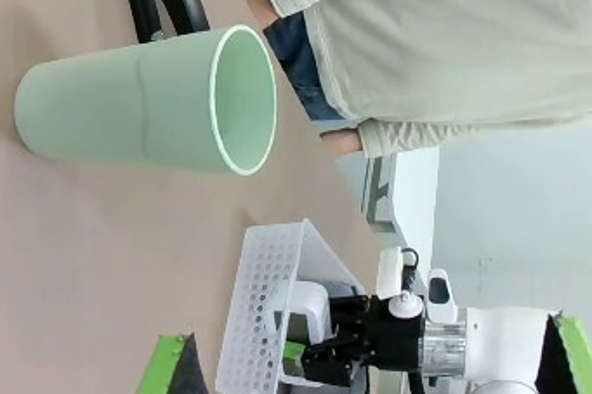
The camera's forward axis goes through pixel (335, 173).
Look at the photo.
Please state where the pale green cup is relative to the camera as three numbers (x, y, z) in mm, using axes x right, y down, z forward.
(-84, -37, 327)
